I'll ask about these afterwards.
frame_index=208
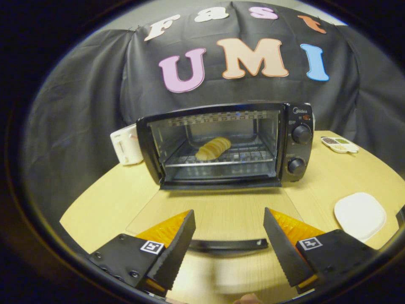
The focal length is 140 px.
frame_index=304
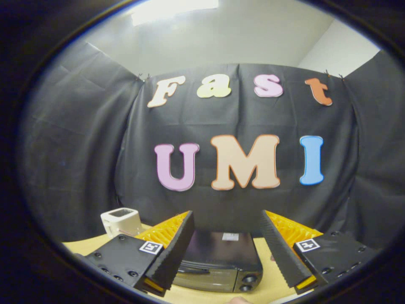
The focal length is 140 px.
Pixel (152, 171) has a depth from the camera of 31.7 in.
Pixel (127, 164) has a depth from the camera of 34.5 in.
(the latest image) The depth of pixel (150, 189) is 30.9 in.
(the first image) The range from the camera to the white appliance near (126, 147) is 19.4 in.
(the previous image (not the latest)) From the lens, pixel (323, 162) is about 12.0 in away.
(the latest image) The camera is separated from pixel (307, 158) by 21.9 in.
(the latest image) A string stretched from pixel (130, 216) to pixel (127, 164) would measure 17.6 in.
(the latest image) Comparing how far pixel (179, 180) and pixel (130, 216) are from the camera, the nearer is pixel (130, 216).
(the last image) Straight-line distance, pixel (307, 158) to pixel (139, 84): 59.2 in.
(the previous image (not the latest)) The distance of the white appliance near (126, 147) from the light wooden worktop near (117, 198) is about 9.4 in.
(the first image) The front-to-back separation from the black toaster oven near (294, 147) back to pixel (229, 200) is 2.1 in.
